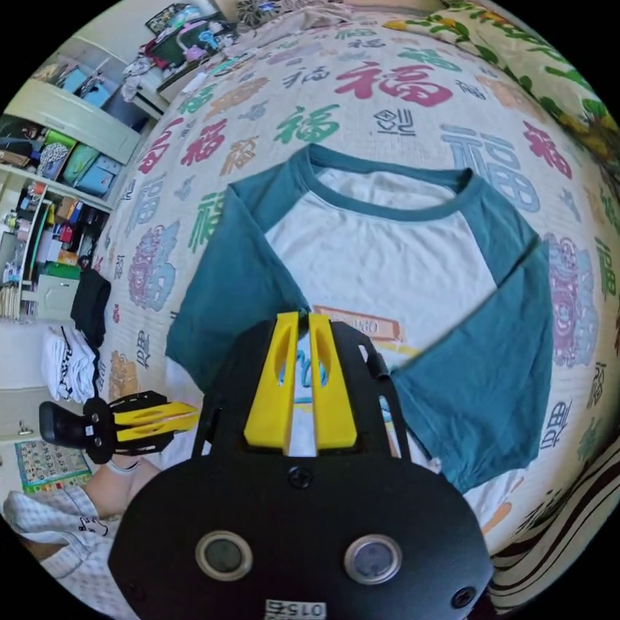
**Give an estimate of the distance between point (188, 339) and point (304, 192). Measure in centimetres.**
22.6

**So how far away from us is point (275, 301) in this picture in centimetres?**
20.4

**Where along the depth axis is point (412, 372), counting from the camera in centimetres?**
16.2

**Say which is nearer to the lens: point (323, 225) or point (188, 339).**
point (323, 225)

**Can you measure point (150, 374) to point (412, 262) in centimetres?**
40.5

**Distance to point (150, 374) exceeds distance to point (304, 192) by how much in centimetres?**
7.0

